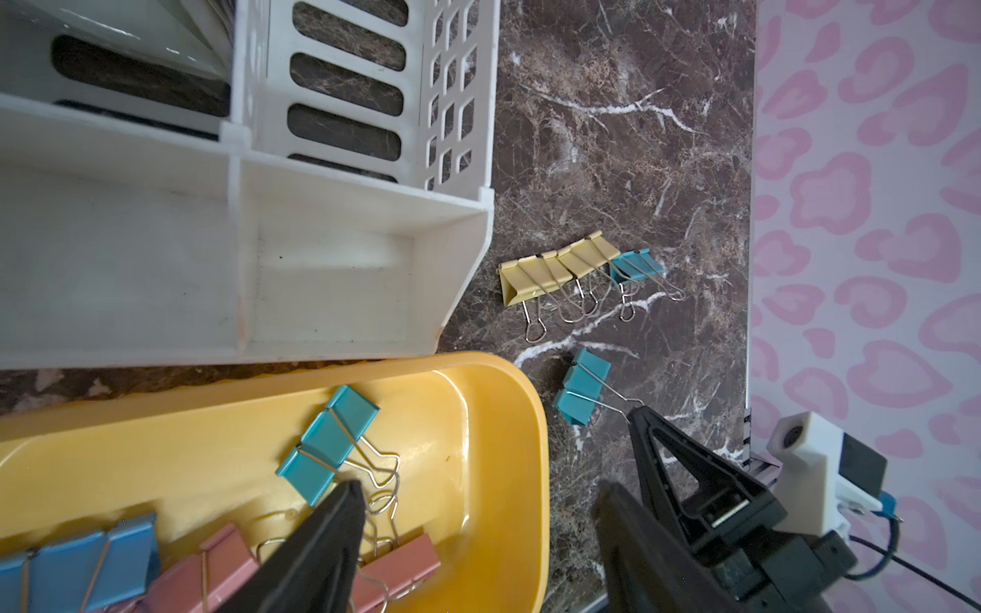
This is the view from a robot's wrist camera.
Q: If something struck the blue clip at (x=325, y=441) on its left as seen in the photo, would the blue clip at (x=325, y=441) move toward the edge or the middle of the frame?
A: the middle
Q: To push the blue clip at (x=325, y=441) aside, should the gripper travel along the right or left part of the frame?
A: left
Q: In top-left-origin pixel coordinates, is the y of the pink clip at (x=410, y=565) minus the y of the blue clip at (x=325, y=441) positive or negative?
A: positive
